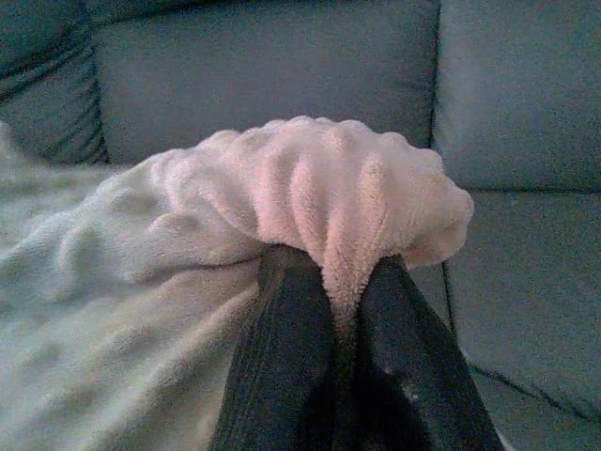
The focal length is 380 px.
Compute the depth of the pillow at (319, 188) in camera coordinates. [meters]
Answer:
0.084 meters
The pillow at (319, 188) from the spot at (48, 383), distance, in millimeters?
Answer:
83 millimeters
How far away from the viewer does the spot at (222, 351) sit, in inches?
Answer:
3.6 inches
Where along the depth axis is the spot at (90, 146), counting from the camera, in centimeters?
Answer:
60.9 centimeters
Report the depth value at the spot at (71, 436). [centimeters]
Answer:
8.2 centimeters
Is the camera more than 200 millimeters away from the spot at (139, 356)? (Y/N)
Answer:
N
